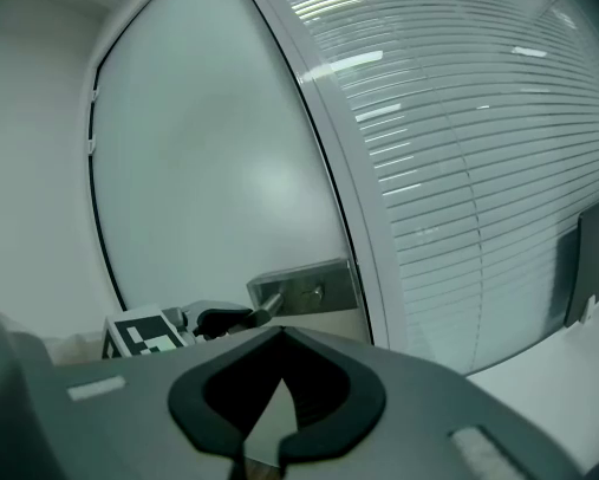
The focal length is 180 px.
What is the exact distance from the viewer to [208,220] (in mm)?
322

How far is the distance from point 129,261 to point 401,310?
0.737 m

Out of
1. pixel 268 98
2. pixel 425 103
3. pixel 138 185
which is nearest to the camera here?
pixel 425 103

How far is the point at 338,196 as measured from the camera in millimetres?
251

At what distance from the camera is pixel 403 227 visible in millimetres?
235

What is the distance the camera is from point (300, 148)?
258mm

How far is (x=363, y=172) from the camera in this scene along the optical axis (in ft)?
0.733

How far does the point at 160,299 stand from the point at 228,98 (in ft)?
1.789

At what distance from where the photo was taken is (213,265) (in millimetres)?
338

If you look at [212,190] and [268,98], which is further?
[212,190]

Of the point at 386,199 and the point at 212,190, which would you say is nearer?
the point at 386,199

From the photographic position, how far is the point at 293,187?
0.891ft

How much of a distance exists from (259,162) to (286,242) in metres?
0.141

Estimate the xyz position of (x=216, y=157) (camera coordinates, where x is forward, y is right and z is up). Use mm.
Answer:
(294, -152, 154)

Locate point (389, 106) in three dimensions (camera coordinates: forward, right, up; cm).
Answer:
(21.0, 13.2, 19.0)

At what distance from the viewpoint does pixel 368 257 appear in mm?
241

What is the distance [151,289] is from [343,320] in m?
0.533

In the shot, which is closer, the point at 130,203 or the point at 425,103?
the point at 425,103

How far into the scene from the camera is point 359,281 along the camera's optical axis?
25.6cm

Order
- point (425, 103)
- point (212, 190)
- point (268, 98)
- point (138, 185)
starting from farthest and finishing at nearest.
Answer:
point (138, 185)
point (212, 190)
point (268, 98)
point (425, 103)

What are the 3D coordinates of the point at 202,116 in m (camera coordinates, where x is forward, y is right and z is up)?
(0.285, -0.189, 0.250)

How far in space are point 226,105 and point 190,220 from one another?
240 millimetres

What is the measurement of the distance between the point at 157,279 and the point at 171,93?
19.23 inches
